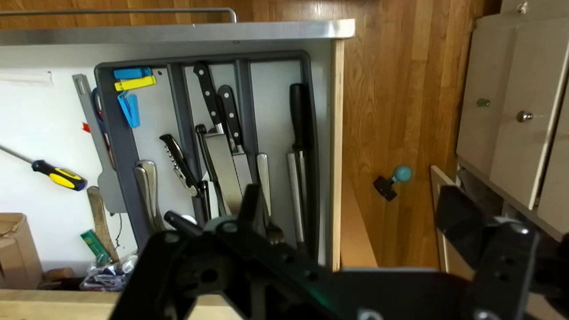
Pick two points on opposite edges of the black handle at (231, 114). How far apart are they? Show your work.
True size ≈ 10.3 cm
Edges: (223, 85), (241, 145)
Size in pixels = √((241 − 223)² + (145 − 85)²) = 63 px
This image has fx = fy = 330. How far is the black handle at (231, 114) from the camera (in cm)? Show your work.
Distance = focal length × true size / size in pixels = 330 × 10.3 / 63 = 54.0 cm
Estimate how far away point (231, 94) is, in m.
0.530
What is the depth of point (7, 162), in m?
0.619
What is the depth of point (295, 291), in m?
0.080
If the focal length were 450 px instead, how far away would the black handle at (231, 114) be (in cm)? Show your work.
Distance = focal length × true size / size in pixels = 450 × 10.3 / 63 = 73.6 cm
